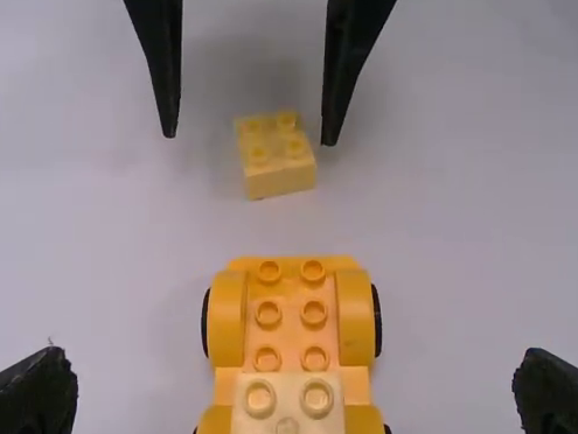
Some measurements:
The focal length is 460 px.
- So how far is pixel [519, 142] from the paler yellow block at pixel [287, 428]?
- Roughly 18.1 cm.
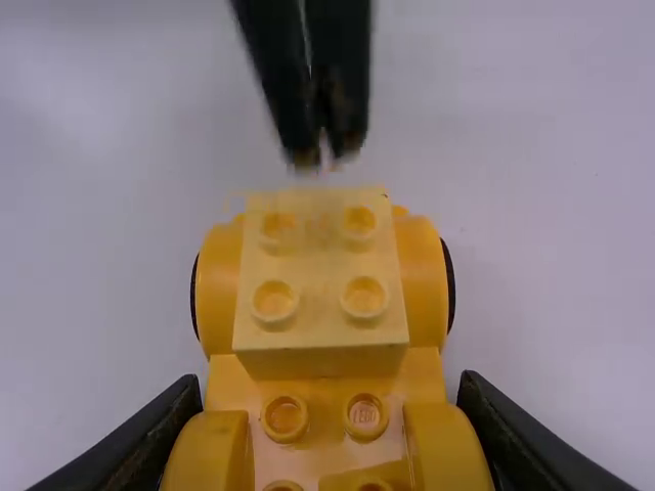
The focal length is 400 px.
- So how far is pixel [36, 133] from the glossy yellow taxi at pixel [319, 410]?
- Roughly 17.0 cm.
